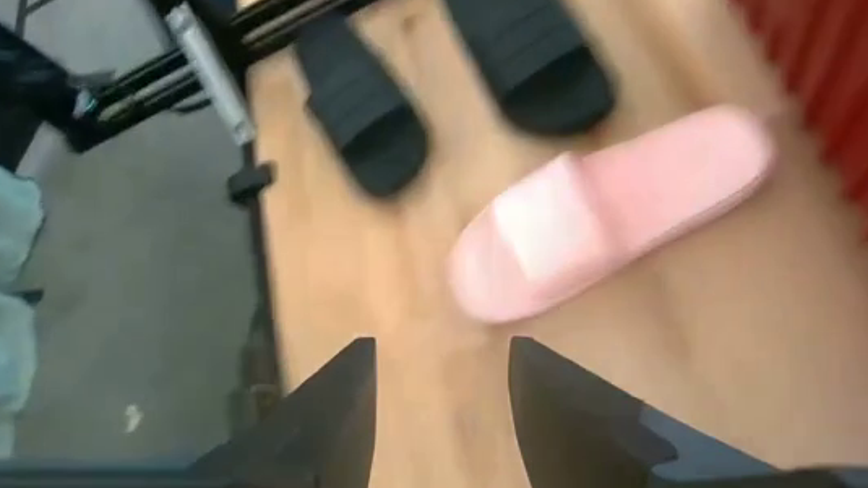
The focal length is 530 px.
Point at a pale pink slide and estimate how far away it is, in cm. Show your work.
Position in the image: (607, 203)
Edges: (453, 289), (756, 121)
Apparent size = √((756 − 453)² + (289 − 121)²) = 346 px
Physical size ≈ 25.9 cm
Depth = focal length × physical size / apparent size = 530 × 25.9 / 346 = 39.7 cm
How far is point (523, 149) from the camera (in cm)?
47.4
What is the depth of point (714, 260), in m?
0.39
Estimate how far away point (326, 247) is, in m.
0.52
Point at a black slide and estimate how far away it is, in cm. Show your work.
Position in the image: (518, 26)
Edges: (480, 69), (572, 17)
Apparent size = √((572 − 480)² + (69 − 17)²) = 106 px
Physical size ≈ 8.5 cm
Depth = focal length × physical size / apparent size = 530 × 8.5 / 106 = 42.5 cm
